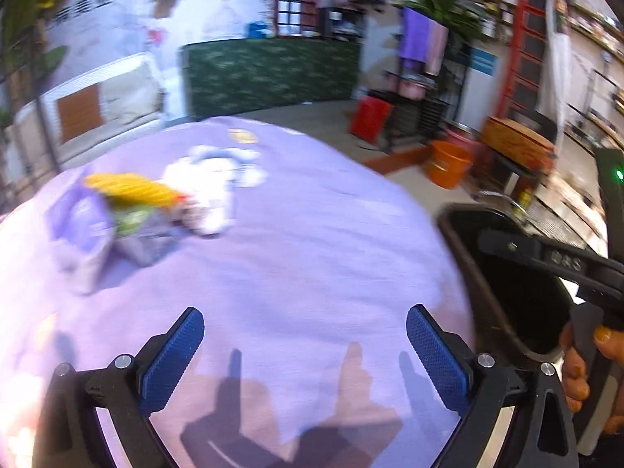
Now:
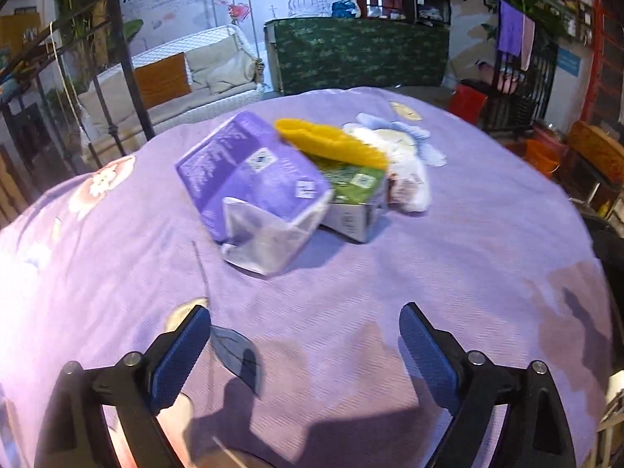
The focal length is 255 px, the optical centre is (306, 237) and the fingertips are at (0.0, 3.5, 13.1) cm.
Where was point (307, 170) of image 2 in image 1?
[103, 213]
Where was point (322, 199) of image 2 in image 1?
[110, 235]
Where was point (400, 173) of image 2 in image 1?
[200, 201]
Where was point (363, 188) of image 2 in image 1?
[136, 223]
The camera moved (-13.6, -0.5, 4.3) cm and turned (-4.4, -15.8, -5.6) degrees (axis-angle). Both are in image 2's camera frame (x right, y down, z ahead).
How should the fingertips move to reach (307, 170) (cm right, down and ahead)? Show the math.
Same point in image 1: (103, 213)
Lens distortion: too large to triangulate
Depth ~ 18.2 cm
Right of the camera = (x - centre x) * depth / focal length = (307 - 306) * 18.2 / 255 = 0.1 cm
Down from the camera = (y - centre y) * depth / focal length = (170 - 237) * 18.2 / 255 = -4.8 cm
Offset = (right, down, depth) - fingertips = (0.1, -4.8, 18.2) - (0.0, 3.5, 13.1) = (0.1, -8.3, 5.1) cm
Between the fingers? no
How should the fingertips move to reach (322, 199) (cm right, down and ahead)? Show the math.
Same point in image 1: (110, 235)
Lens distortion: too large to triangulate
Depth ~ 16.9 cm
Right of the camera = (x - centre x) * depth / focal length = (322 - 306) * 16.9 / 255 = 1.1 cm
Down from the camera = (y - centre y) * depth / focal length = (199 - 237) * 16.9 / 255 = -2.5 cm
Offset = (right, down, depth) - fingertips = (1.1, -2.5, 16.9) - (0.0, 3.5, 13.1) = (1.1, -6.0, 3.8) cm
Between the fingers? no
